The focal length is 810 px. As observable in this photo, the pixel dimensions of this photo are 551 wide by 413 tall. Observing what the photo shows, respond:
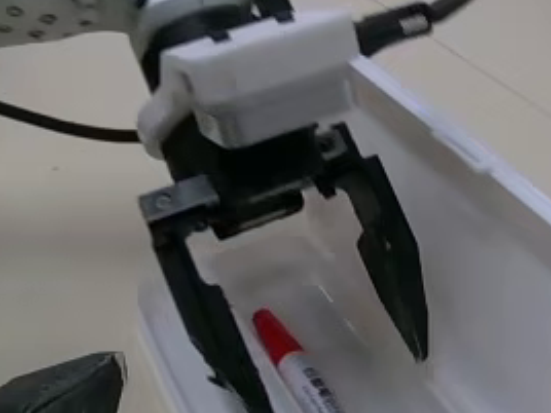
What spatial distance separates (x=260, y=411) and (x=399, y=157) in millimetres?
108

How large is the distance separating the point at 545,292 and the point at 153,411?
15.5 cm

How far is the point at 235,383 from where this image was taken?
0.28 meters

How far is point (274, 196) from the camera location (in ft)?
0.92

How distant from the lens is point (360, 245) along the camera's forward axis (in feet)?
0.99

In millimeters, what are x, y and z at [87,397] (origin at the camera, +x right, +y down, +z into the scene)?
(-21, 21, 89)

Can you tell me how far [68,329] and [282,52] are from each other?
7.37 inches

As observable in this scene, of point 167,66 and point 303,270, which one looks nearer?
point 167,66

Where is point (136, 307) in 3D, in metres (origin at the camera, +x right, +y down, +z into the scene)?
(-0.061, 0.045, 0.361)

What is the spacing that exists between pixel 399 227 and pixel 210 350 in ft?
0.26

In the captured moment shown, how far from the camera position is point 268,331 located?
1.096 feet

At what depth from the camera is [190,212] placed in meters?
0.28

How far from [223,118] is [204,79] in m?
0.01

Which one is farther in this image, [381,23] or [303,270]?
[303,270]

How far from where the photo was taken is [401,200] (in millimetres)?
313

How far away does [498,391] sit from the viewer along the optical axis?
281mm

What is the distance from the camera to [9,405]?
0.08 metres

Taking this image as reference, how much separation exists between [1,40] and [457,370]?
206 mm

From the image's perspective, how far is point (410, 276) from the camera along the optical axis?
0.946ft

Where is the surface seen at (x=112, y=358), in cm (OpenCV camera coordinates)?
(-2.0, 1.9, 10.1)
